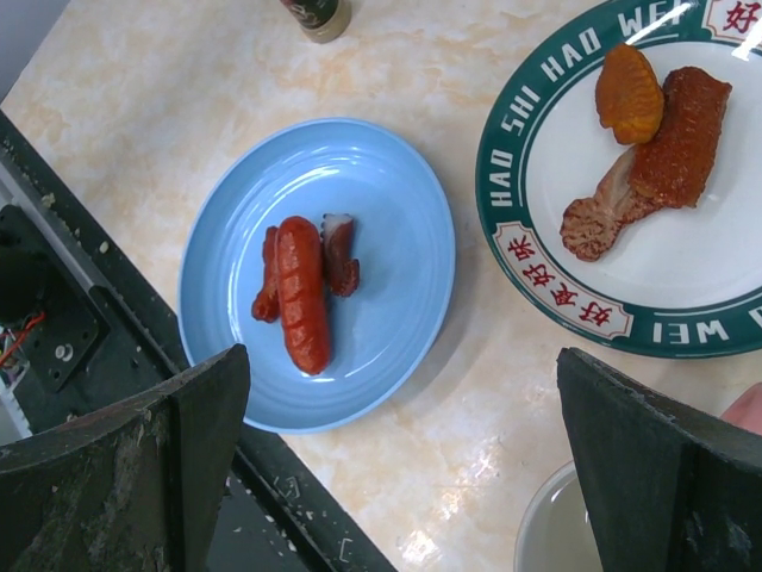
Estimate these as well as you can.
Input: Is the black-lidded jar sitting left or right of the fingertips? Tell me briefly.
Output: From what I can see, left.
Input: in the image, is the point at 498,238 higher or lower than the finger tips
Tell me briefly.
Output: In the image, the point at 498,238 appears higher than the finger tips.
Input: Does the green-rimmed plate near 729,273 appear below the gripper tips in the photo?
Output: No.
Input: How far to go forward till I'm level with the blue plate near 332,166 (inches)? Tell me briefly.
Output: 8.1 in in the pointing direction.
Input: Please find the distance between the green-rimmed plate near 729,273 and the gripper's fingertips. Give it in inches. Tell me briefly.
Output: Around 7.3 in, I'd say.
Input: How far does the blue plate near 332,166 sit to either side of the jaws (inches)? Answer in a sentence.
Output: I'd say 2.0 in left.
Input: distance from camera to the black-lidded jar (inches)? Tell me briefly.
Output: About 14.6 in from the camera.
